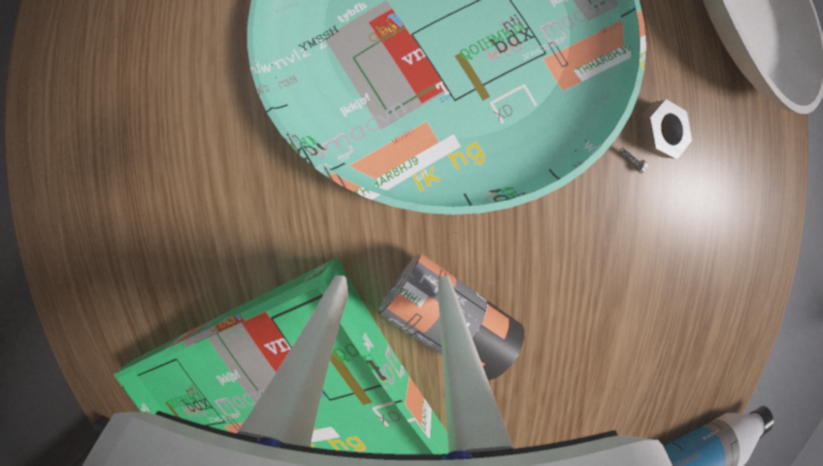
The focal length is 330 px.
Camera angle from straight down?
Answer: Roughly 15 degrees.
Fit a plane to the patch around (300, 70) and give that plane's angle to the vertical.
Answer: Roughly 64 degrees.
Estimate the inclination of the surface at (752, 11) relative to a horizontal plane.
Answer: Roughly 0 degrees.
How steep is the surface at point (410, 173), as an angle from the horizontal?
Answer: Roughly 30 degrees.
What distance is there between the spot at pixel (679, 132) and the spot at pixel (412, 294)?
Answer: Roughly 6.1 in.
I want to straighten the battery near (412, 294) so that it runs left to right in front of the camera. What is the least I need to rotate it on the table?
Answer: Roughly 35 degrees.
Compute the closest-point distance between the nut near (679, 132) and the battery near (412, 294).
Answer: Roughly 4.2 in.
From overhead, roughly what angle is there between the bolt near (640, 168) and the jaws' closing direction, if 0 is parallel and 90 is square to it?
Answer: Roughly 28 degrees.
